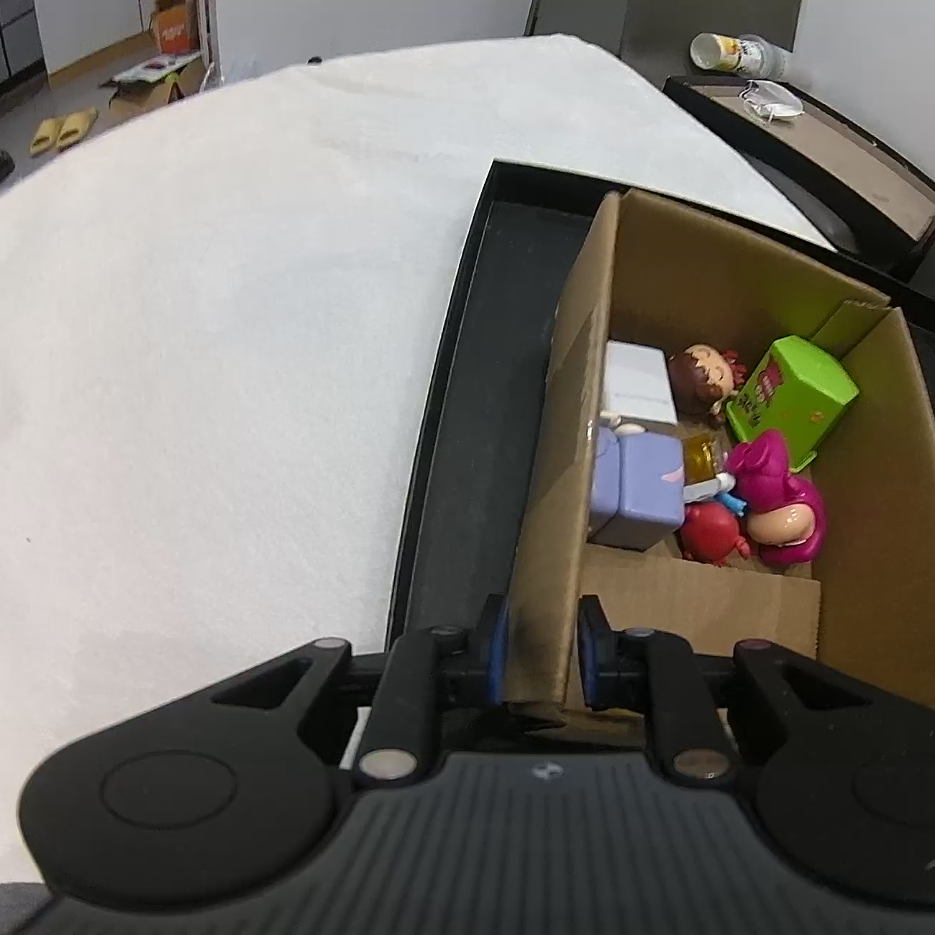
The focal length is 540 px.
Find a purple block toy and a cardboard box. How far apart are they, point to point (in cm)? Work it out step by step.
Purple block toy: at (649, 514), depth: about 19.8 cm
Cardboard box: at (660, 274), depth: about 23.2 cm
Difference across the image: about 10.9 cm
Depth difference = 23.2 - 19.8 = 3.4 cm
Distance = sqrt(difference across the image^2 + depth difference^2) = sqrt(10.9^2 + 3.4^2) = 11.4 cm
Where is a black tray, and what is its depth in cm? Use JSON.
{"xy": [533, 216], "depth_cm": 32.2}
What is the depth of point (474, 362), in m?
0.264
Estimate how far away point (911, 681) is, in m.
0.160
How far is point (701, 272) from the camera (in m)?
0.227
